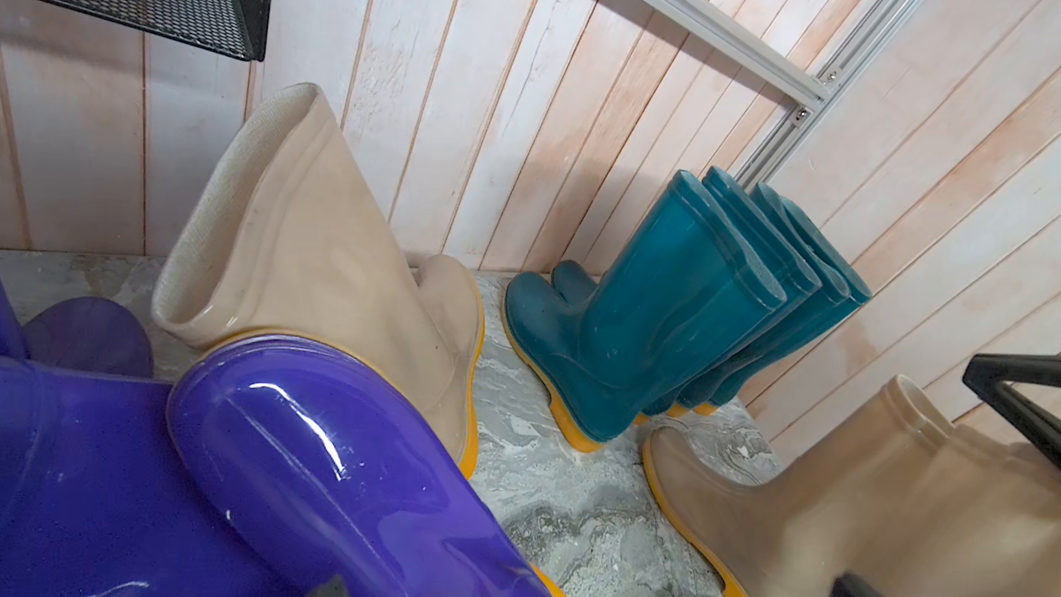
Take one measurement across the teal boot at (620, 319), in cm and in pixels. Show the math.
True size ≈ 26.1 cm
Edge pixels: (539, 374), (743, 238)
Size in pixels = √((743 - 539)² + (374 - 238)²) = 245 px
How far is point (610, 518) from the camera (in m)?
0.50
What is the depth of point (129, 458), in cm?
18.0
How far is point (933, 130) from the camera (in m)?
0.66
